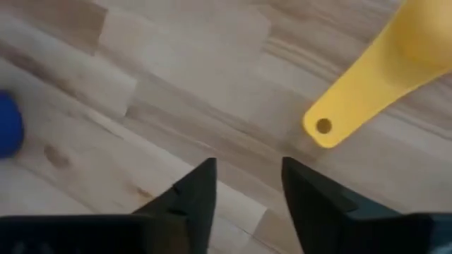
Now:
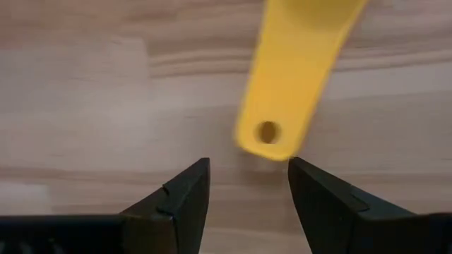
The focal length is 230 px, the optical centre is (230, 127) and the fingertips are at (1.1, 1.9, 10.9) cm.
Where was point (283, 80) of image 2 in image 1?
[351, 100]
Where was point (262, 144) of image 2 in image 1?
[316, 132]
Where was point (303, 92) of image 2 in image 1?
[359, 113]
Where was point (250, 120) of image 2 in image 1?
[316, 113]
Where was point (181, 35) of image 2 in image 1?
[300, 34]
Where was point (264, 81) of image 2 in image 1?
[339, 94]
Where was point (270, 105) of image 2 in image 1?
[334, 110]
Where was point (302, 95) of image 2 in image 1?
[357, 115]
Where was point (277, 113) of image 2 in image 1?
[336, 117]
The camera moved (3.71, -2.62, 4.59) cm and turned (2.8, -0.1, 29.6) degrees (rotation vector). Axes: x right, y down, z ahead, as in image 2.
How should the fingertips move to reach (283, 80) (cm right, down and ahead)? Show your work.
Same point in image 1: (351, 100)
Lens distortion: small
Without the rotation = (351, 100) rotated by (-2.8, 0.1, -29.6) degrees = (324, 55)
Shift in x = 324 - 283 = 41 px
Pixels from centre = 324 - 230 = 94 px
Depth = (focal length * move right - pixels from centre * move ahead) / shift = (230 * 3.71 - 94 * 4.59) / 41 = (853.3 - 431.46) / 41 = 421.84 / 41 = 10.3 cm
Right of the camera = (x - centre x) * depth / focal length = (283 - 230) * 10.3 / 230 = 2.4 cm
Down from the camera = (y - centre y) * depth / focal length = (80 - 127) * 10.3 / 230 = -2.1 cm
Offset = (right, down, depth) - fingertips = (2.4, -2.1, 10.3) - (1.1, 1.9, 10.9) = (1.3, -4.0, -0.6) cm
Would closing now pinch that exact spot? no
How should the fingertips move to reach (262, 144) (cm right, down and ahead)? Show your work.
Same point in image 1: (316, 132)
Lens distortion: small
Without the rotation = (316, 132) rotated by (-2.8, 0.1, -29.6) degrees = (310, 100)
Shift in x = 310 - 262 = 48 px
Pixels from centre = 310 - 230 = 80 px
Depth = (focal length * move right - pixels from centre * move ahead) / shift = (230 * 3.71 - 80 * 4.59) / 48 = (853.3 - 367.2) / 48 = 486.1 / 48 = 10.1 cm
Right of the camera = (x - centre x) * depth / focal length = (262 - 230) * 10.1 / 230 = 1.4 cm
Down from the camera = (y - centre y) * depth / focal length = (144 - 127) * 10.1 / 230 = 0.7 cm
Offset = (right, down, depth) - fingertips = (1.4, 0.7, 10.1) - (1.1, 1.9, 10.9) = (0.3, -1.2, -0.8) cm
Would closing now pinch that exact spot? maybe
